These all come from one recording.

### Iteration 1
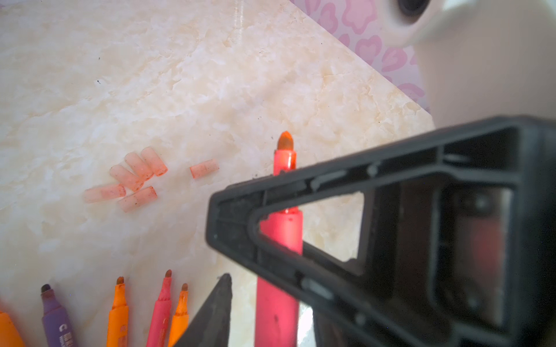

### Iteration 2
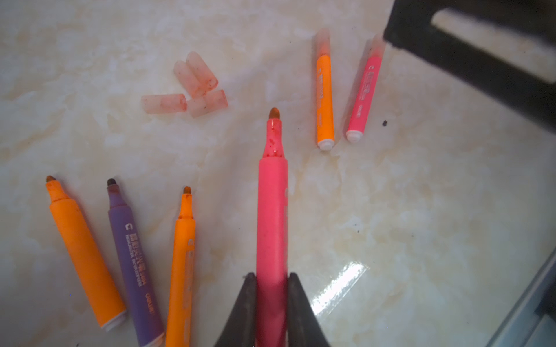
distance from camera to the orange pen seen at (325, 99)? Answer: 195 millimeters
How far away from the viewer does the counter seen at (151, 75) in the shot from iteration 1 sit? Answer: 316 millimeters
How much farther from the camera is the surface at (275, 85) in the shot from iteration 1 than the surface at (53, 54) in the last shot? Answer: 166 millimeters
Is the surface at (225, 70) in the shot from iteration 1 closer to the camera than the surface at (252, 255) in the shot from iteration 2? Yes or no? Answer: no
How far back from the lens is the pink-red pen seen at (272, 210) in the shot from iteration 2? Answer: 89 millimeters
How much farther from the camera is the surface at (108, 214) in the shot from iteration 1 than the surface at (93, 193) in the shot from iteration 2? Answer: 61 millimeters
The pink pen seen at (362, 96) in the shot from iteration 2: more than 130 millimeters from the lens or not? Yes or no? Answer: yes
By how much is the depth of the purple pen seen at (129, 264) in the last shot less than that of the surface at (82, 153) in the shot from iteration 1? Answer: 106 millimeters
